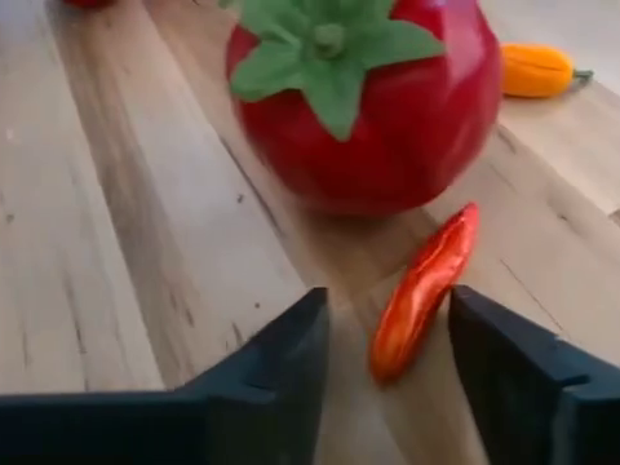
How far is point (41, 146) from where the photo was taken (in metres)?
0.17

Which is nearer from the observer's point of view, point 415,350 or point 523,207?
point 415,350

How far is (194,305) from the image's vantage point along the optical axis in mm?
123

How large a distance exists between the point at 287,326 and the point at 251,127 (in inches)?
1.76

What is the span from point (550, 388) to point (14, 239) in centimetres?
16.0

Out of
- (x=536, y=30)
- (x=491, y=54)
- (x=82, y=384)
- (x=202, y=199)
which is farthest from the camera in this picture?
(x=536, y=30)

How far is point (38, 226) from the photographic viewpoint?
149 mm

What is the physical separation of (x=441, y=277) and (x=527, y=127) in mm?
71

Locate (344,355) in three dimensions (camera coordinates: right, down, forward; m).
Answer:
(0.009, 0.032, 0.107)

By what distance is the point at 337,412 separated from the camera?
100 mm

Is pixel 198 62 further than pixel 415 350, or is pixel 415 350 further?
pixel 198 62

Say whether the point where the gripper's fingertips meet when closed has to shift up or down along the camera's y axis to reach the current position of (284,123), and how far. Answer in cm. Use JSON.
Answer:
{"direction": "up", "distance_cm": 4.2}

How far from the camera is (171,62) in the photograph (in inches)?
7.46

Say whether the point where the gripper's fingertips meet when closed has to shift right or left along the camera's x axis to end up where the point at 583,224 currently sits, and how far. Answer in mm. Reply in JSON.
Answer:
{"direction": "right", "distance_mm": 57}

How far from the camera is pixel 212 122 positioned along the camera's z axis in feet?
0.54

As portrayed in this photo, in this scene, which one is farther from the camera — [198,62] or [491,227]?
[198,62]

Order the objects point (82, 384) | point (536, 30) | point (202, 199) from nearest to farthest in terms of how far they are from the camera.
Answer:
point (82, 384) < point (202, 199) < point (536, 30)

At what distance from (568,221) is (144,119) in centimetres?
15.6

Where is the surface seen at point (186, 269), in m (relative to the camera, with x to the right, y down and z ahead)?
(-0.036, 0.011, 0.130)

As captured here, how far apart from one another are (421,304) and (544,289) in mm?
36

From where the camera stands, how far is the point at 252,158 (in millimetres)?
150

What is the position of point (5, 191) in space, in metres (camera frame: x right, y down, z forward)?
(-0.107, -0.014, 0.160)

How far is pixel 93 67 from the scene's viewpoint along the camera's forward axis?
0.643ft

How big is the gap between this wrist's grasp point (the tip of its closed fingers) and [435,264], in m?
0.01

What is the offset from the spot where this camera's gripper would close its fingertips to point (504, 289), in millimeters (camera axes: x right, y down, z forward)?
(30, -3, 1)

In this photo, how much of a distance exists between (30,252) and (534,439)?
150mm

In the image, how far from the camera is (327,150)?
3.40 inches
